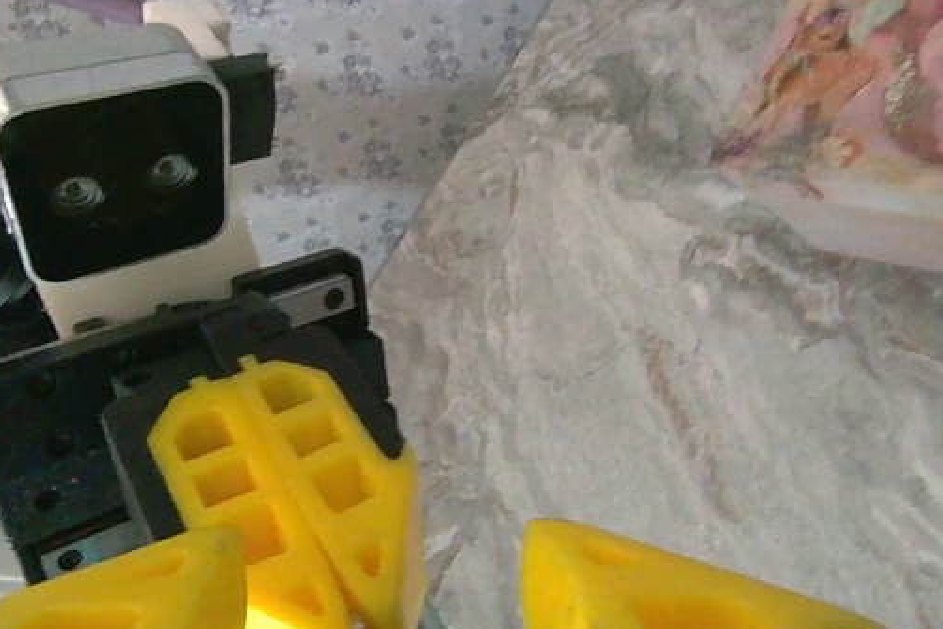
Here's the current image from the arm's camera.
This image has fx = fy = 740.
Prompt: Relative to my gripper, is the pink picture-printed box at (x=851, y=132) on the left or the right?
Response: right

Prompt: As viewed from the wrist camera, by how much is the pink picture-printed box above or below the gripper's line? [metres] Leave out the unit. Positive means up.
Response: 0.003

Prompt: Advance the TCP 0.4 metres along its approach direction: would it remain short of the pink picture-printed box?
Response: No

